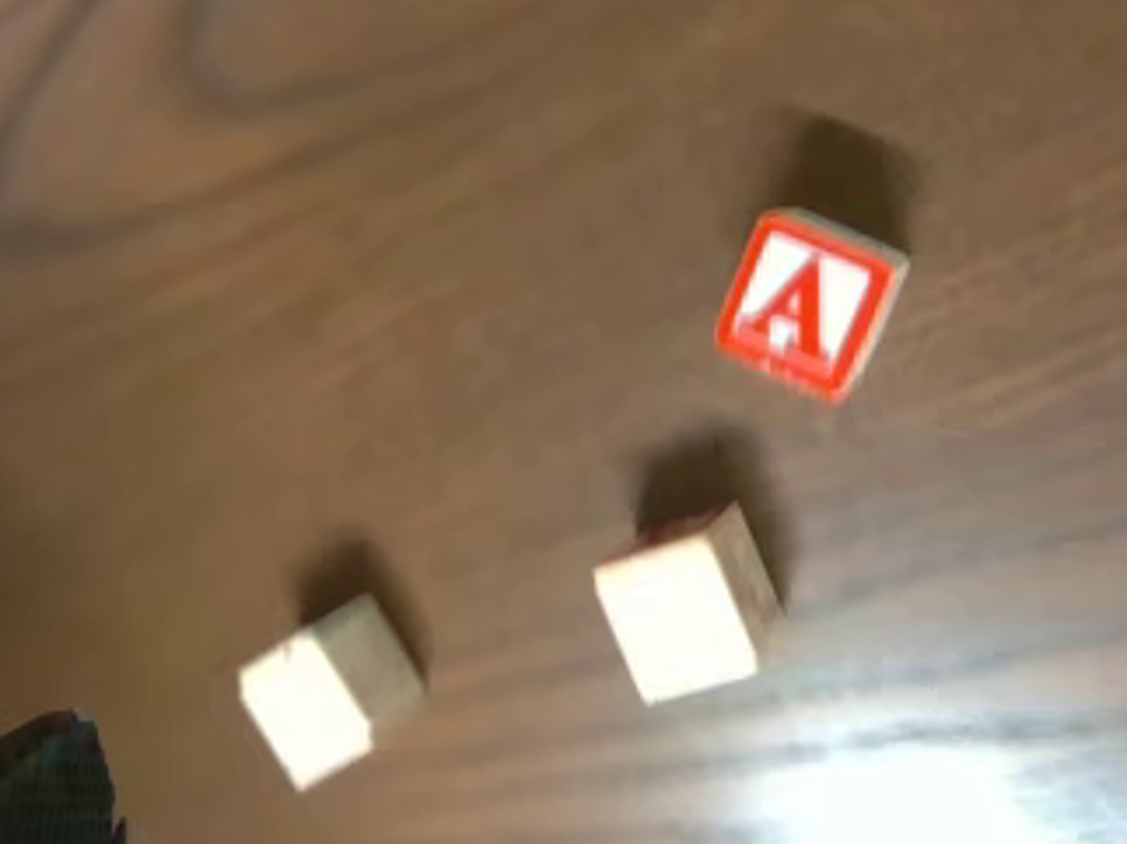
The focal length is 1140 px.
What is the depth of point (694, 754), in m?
0.29
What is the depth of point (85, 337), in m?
0.33
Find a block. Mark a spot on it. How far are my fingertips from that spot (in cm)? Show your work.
Where the fingertips would meet: at (644, 798), depth ~ 9.5 cm
Block: at (327, 684), depth ~ 28.5 cm
Ahead = object depth - fingertip depth = 28.5 - 9.5 = 19.0 cm
Right of the fingertips ~ -8.0 cm
Down from the fingertips ~ 4.2 cm
Distance = sqrt(ahead**2 + right**2 + down**2) = sqrt(19.0**2 + (-8.0)**2 + 4.2**2) = 21.0 cm
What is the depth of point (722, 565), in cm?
24.9
